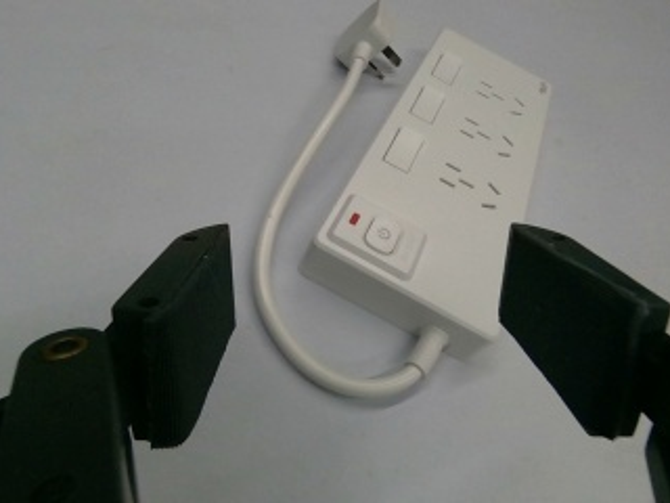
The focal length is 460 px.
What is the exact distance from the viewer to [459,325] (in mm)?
185

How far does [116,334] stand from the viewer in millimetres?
73

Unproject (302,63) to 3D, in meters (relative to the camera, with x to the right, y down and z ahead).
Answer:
(-0.020, -0.117, 0.284)

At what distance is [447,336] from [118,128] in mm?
180

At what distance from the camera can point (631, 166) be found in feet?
1.060

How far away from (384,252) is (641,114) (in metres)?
0.322

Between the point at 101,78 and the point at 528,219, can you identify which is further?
the point at 528,219

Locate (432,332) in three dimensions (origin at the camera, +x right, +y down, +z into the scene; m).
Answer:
(0.041, 0.034, 0.189)

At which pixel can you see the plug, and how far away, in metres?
(371, 42), 0.268 metres

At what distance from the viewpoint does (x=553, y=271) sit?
8.9cm

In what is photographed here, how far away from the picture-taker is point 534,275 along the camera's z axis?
9.5 centimetres

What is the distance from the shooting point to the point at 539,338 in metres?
0.094

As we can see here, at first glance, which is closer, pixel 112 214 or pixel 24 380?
pixel 24 380

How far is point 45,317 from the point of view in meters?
0.163

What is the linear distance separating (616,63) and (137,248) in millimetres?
442

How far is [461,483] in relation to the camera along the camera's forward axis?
0.564 feet

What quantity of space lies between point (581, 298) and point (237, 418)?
12.4 cm

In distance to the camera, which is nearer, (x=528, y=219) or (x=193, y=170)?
(x=193, y=170)
